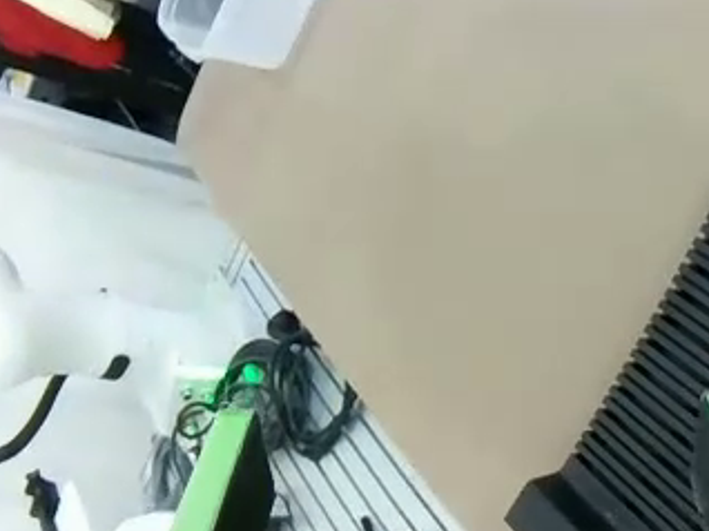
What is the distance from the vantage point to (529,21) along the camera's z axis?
0.554 metres

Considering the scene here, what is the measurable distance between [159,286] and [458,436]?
1738 mm

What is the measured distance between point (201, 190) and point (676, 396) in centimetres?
199.7

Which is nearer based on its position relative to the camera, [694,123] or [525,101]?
[694,123]

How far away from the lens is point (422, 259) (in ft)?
1.973

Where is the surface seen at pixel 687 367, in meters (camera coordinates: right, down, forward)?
(0.171, 0.055, 0.390)

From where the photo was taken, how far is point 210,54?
798mm

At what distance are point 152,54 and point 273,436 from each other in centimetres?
148.2

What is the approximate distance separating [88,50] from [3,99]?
33.3 centimetres

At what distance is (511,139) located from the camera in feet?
1.788

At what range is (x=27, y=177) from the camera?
1901mm

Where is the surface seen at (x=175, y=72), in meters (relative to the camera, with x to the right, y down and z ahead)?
(-0.518, -0.534, 2.203)

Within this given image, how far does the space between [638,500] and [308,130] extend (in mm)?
500

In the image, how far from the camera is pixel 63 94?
2482 millimetres

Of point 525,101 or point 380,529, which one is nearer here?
point 525,101

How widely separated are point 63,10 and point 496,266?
170.5cm

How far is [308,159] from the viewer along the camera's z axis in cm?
77.1

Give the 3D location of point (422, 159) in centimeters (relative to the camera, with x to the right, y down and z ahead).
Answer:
(5.3, -8.3, 62.5)

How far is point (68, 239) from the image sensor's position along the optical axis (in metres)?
1.999

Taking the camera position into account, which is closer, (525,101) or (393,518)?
(525,101)

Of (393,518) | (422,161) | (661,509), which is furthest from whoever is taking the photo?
(393,518)

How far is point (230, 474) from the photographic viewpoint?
0.130 metres

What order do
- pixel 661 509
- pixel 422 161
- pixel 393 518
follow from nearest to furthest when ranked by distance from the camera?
pixel 661 509 < pixel 422 161 < pixel 393 518
